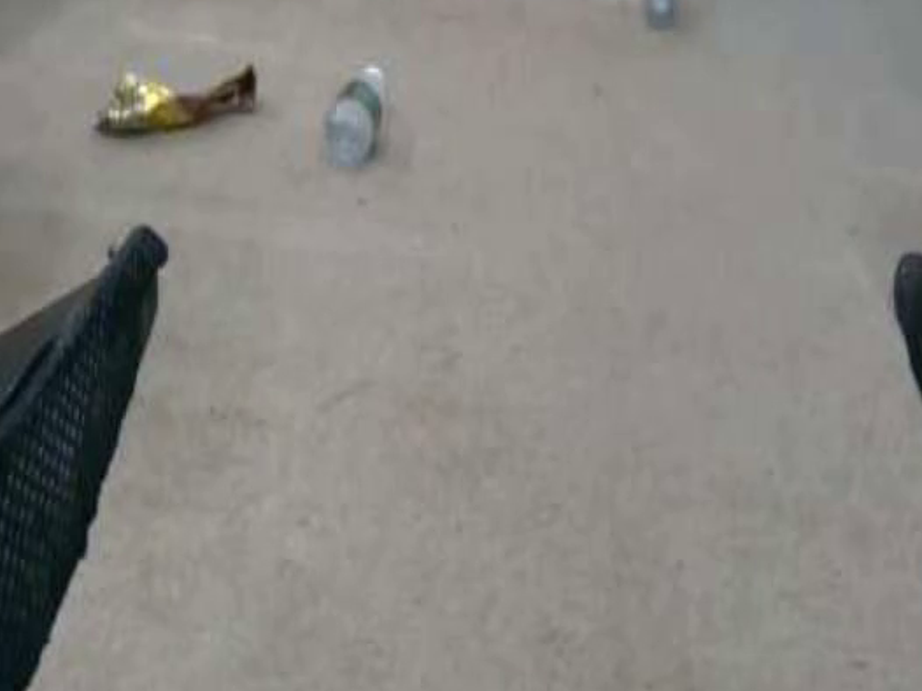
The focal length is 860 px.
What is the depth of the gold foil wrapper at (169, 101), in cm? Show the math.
Physical span ≈ 17.5 cm
Edges: (106, 105), (255, 96)
Apparent span = √((255 − 106)² + (105 − 96)²) = 149 px
Distance from the camera = focal length × physical span ÷ apparent span = 860 × 17.5 ÷ 149 = 101.0 cm
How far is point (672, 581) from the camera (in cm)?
58.4
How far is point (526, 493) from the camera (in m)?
0.631
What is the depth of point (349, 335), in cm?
75.4
